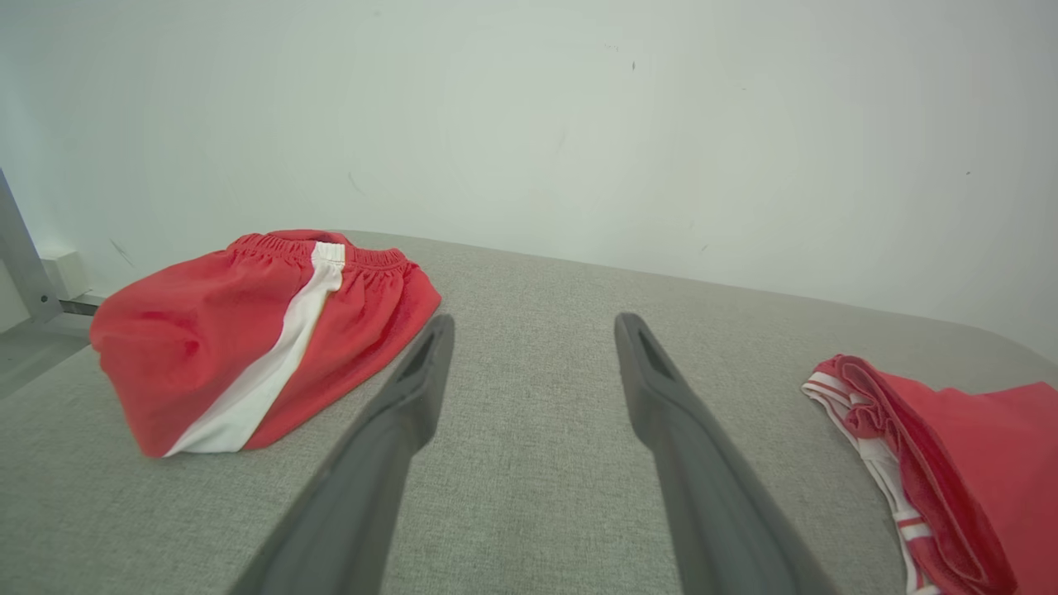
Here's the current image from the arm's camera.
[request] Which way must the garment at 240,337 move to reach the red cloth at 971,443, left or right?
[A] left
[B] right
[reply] [B]
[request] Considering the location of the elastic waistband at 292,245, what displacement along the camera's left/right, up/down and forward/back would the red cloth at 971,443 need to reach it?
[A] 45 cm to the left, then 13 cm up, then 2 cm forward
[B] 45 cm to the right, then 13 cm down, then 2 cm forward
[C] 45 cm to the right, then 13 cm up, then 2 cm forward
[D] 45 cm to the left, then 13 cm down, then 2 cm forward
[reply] [A]
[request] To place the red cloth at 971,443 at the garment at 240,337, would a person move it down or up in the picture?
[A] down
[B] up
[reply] [B]
